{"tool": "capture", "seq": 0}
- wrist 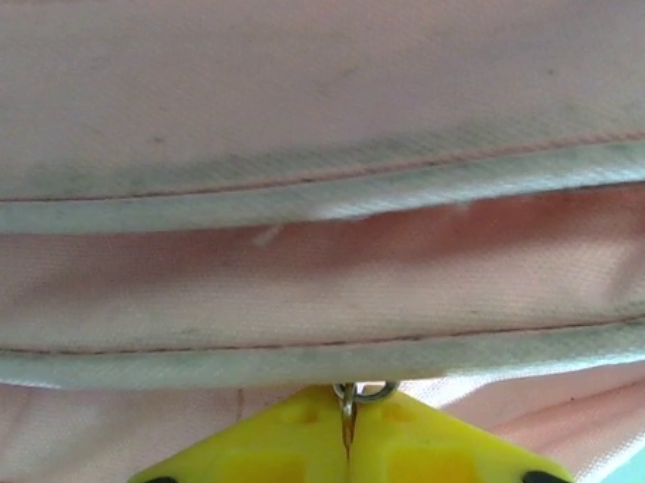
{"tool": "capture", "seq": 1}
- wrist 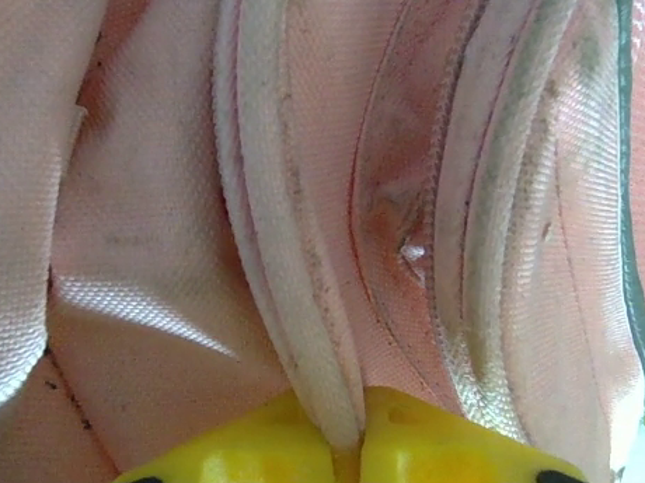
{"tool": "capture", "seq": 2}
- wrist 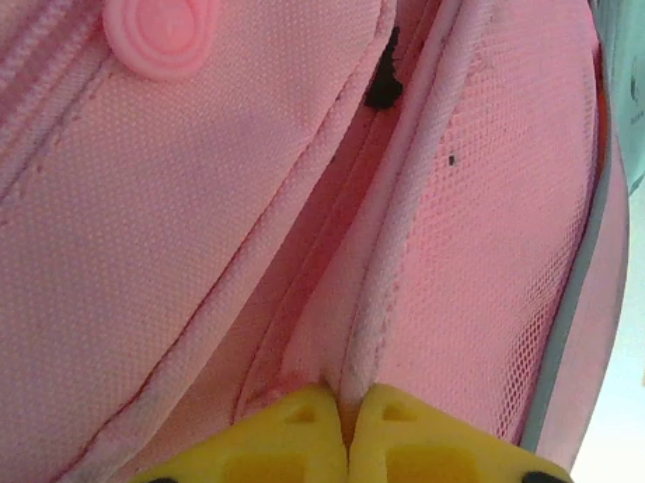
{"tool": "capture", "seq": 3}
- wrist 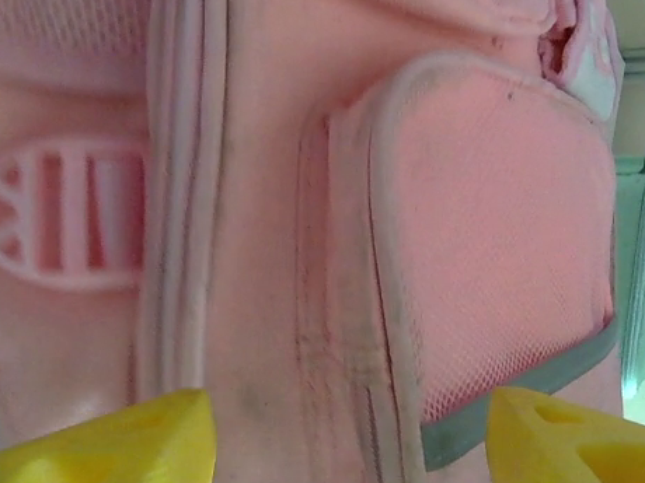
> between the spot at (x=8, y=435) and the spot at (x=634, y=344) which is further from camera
spot at (x=634, y=344)
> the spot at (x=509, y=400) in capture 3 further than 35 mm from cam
Yes
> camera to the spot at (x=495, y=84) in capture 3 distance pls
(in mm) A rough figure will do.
171
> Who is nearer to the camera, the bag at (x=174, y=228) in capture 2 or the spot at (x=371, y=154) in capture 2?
bag at (x=174, y=228) in capture 2
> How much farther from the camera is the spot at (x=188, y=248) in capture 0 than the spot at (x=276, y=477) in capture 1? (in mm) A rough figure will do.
26
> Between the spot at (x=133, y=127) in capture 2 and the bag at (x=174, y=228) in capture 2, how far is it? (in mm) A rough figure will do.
15
